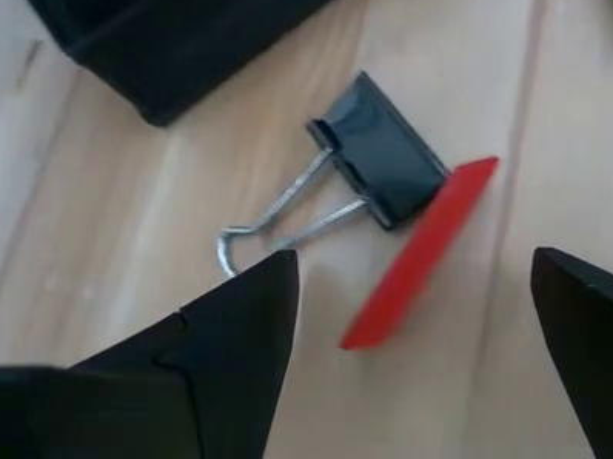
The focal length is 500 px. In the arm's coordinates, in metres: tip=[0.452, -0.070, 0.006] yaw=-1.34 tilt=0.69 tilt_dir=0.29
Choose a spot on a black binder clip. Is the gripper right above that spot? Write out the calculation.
Black binder clip: at (378, 167)
Spot straight below the gripper: (419, 273)
Gap right in the image ≈ -0.008 m
Gap up in the image ≈ 0.026 m
Image right, in the arm's axes = (cos(yaw), sin(yaw)) = (cos(-1.34), sin(-1.34)) = (0.229, -0.973)
Image up, in the arm's axes = (-sin(yaw), cos(yaw)) = (0.973, 0.229)
Move = gap right · image right + gap up · image up = -0.008 · (0.229, -0.973) + 0.026 · (0.973, 0.229) = (0.023, 0.014) m
New position = tip + move = (0.452, -0.070) + (0.023, 0.014) = (0.475, -0.056) m
Distance to move = √(0.023² + 0.014²) = 0.027 m
Lined up (within 0.02 m)? 0.027 ≥ 0.02, so no
